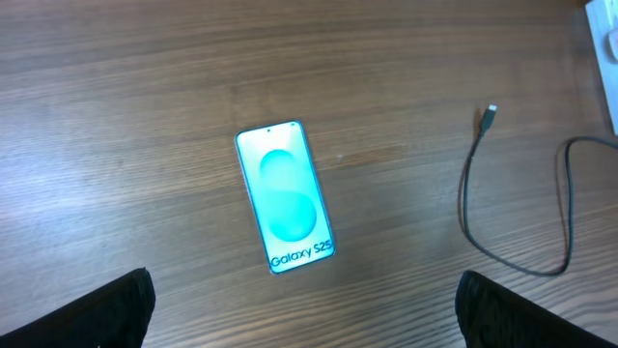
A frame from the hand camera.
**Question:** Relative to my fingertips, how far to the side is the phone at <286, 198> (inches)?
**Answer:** left: 0.9 inches

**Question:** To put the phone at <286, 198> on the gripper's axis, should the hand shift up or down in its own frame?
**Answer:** down

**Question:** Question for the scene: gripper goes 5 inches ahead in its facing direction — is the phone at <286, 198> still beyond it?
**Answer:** yes

